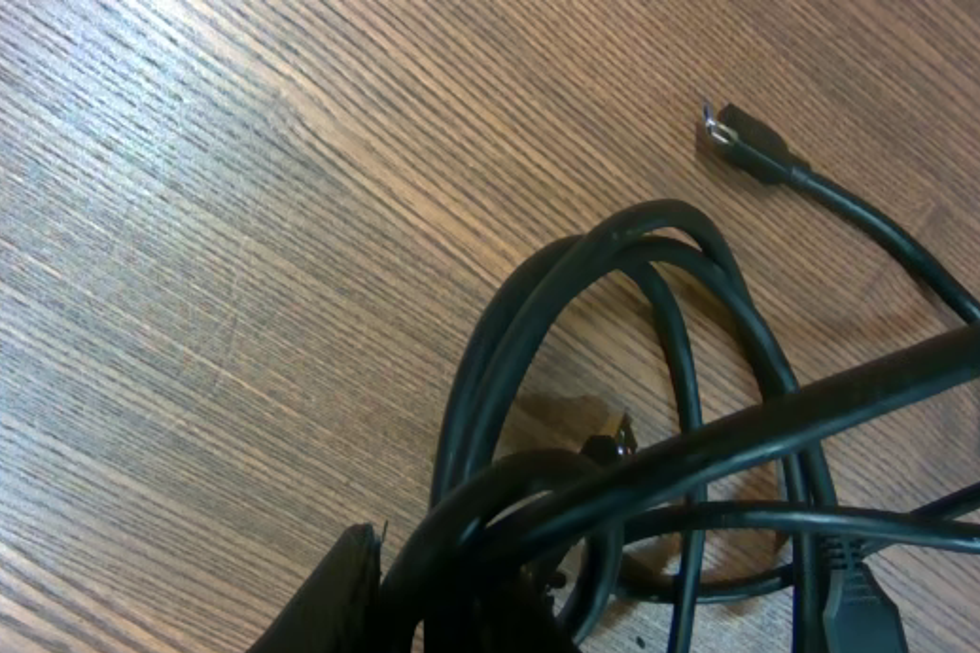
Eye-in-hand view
**Question:** For this image, determine the depth of the plug at pixel x=748, y=142.
[A] 360mm
[B] 165mm
**Answer:** [B] 165mm

**Question:** I'd like to know the width of the plug at pixel x=748, y=142.
[A] 51mm
[B] 27mm
[C] 96mm
[D] 14mm
**Answer:** [D] 14mm

**Question:** Work out how long the plug at pixel x=748, y=142 is. (Unit: millimeters)
**Answer:** 30mm

